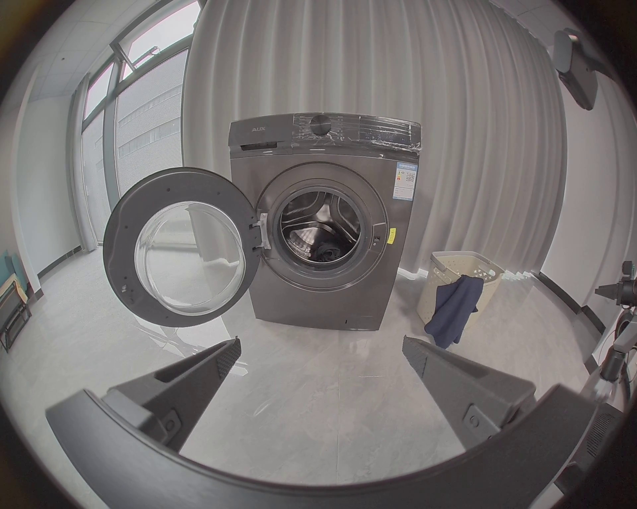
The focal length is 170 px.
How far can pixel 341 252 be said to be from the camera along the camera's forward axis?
0.696m

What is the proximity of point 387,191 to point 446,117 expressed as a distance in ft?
2.869

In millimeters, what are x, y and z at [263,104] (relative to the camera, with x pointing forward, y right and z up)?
(774, -313, 866)

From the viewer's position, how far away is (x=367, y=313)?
0.689 meters

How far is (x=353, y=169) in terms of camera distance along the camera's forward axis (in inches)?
18.13

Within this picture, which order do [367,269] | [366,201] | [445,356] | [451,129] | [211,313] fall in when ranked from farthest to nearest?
[451,129] > [367,269] > [366,201] > [211,313] > [445,356]

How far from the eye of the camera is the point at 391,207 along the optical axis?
495 millimetres

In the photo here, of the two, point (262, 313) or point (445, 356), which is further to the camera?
point (262, 313)

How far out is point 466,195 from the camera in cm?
91.7

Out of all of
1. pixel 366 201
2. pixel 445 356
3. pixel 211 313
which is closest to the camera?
pixel 445 356

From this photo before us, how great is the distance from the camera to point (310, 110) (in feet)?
2.561

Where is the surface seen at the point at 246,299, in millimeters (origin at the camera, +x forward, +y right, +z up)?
(931, -411, -262)

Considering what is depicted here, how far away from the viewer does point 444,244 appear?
1052 mm

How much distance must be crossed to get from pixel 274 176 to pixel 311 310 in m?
0.535

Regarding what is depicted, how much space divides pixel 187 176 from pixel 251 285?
47.9 centimetres

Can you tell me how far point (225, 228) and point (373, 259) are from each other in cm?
47.4

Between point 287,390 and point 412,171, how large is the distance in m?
0.827

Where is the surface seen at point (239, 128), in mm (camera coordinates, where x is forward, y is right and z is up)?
(427, -240, 385)

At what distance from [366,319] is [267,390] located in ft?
1.587

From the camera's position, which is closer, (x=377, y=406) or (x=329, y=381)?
(x=377, y=406)

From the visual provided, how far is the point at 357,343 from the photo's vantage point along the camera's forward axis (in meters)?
0.698

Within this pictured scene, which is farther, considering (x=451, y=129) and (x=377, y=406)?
(x=451, y=129)

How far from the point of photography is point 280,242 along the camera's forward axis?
0.612 m
